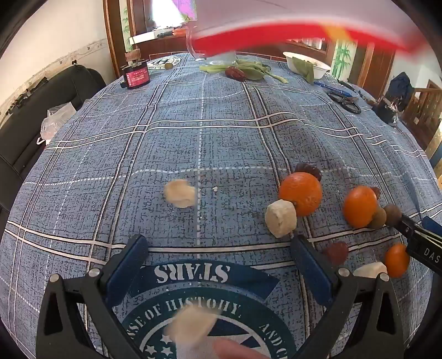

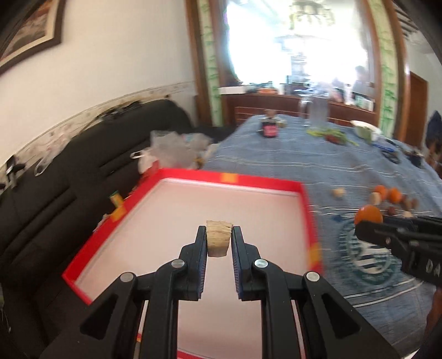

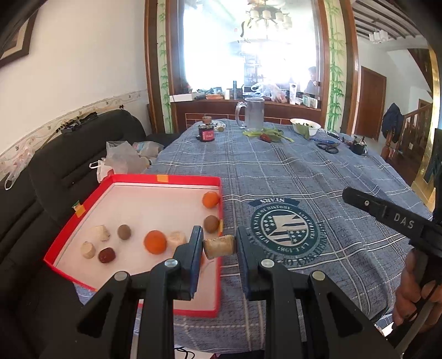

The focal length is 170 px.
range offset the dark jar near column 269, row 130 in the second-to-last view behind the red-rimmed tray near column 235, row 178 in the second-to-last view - 9in
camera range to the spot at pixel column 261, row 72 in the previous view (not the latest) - 46in
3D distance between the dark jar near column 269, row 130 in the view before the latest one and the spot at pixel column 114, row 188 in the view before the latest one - 32in
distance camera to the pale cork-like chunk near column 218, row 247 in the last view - 4in
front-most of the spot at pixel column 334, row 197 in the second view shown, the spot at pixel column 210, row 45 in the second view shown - the spot at pixel column 334, row 197 in the second view shown
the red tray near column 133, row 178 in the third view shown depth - 14in
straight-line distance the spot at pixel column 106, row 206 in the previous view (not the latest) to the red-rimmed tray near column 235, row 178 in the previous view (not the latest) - 31in
